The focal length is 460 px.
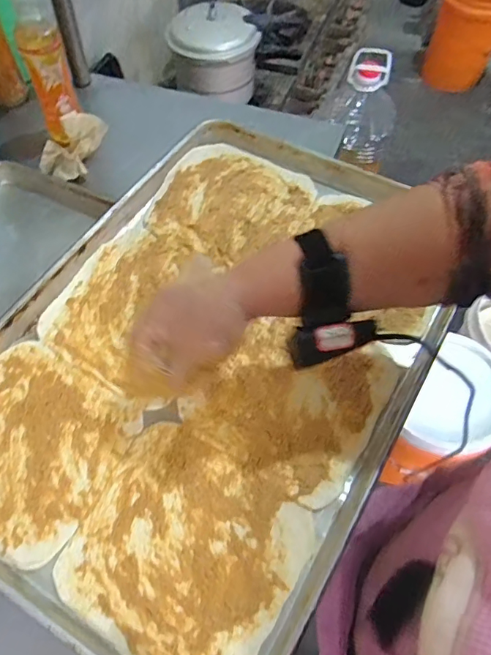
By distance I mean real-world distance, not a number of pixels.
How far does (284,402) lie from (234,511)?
0.389 feet

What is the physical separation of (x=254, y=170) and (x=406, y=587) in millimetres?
527

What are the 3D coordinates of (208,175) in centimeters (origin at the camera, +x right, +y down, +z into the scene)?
(-5.8, -19.8, 65.0)

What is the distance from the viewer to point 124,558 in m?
0.363

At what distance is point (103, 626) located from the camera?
1.094ft

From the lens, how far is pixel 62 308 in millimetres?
510

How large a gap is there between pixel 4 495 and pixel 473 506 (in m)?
0.381

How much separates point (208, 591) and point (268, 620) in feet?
0.176

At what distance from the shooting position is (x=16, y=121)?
94.5cm

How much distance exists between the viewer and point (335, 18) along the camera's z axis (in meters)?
2.285

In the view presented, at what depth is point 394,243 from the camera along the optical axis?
348 millimetres

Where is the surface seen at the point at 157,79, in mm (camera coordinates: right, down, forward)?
(-336, -868, 1748)

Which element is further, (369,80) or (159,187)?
(369,80)

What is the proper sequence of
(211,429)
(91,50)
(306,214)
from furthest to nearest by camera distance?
1. (91,50)
2. (306,214)
3. (211,429)

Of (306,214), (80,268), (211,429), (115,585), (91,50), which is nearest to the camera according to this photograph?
(115,585)

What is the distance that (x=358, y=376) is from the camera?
18.96 inches

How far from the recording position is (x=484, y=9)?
2414mm

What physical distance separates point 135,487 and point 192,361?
0.137 m

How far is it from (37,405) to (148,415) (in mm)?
115

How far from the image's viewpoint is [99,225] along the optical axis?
0.543 meters

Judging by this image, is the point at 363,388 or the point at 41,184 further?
the point at 41,184

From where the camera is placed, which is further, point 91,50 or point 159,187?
point 91,50

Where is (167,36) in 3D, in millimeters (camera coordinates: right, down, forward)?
(-246, -835, 1449)
